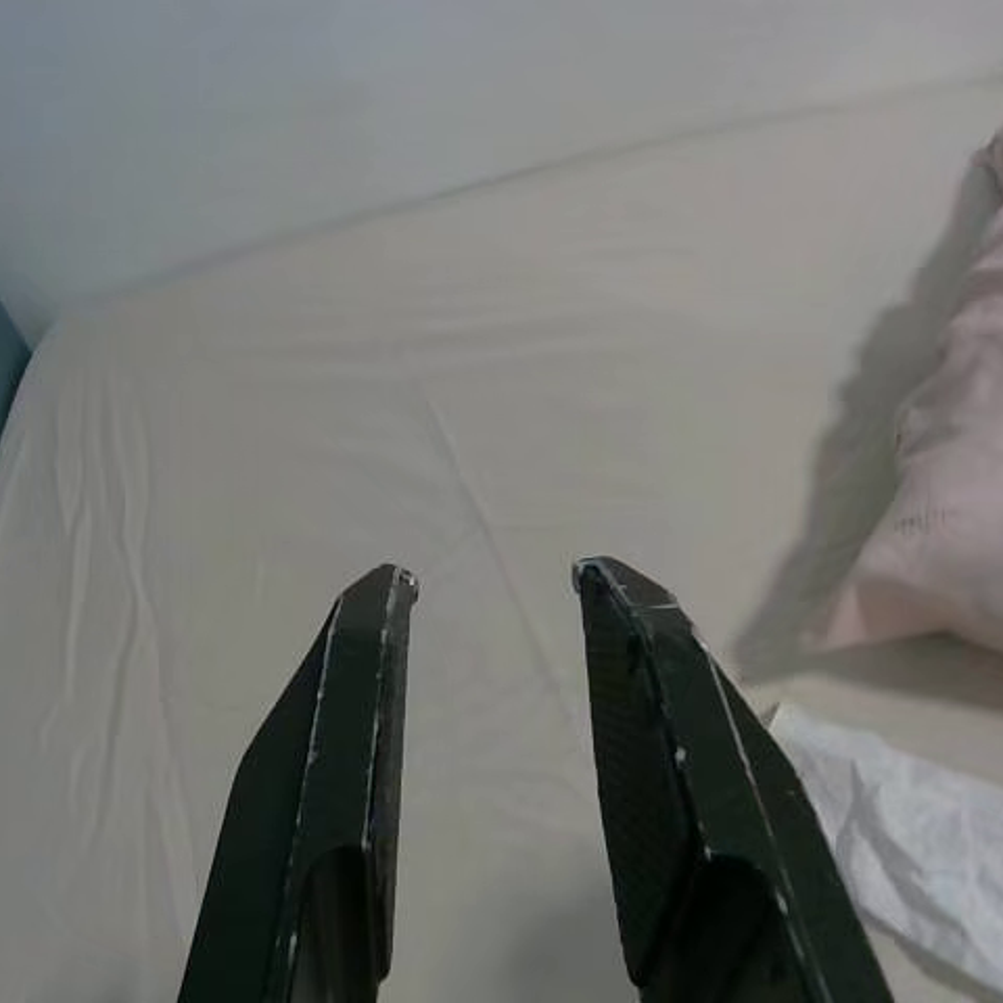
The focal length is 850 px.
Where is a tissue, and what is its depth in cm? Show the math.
Pixel: (930, 847)
Opposite edges: (896, 938), (963, 775)
Apparent size = sqrt((963 - 896)**2 + (938 - 775)**2) = 176 px
Physical size ~ 8.1 cm
Distance from the camera = focal length * physical size / apparent size = 850 * 8.1 / 176 = 39.1 cm
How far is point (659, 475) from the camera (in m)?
0.574
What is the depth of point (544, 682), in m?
0.489
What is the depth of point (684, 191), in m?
0.818
